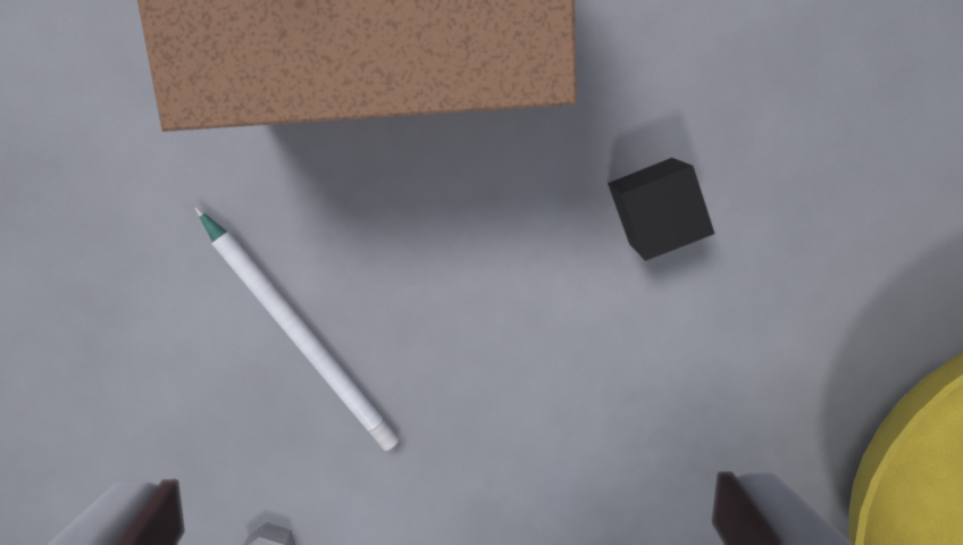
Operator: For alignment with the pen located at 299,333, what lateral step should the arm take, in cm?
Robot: 6.0 centimeters left
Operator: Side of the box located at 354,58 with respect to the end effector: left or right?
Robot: left
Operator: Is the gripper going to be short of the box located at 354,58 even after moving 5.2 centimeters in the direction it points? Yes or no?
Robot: yes
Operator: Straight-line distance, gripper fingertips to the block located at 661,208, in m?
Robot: 0.166 meters
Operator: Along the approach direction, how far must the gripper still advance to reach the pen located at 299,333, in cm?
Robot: 17.2 centimeters
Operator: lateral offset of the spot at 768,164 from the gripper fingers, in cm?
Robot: 11.9 centimeters right
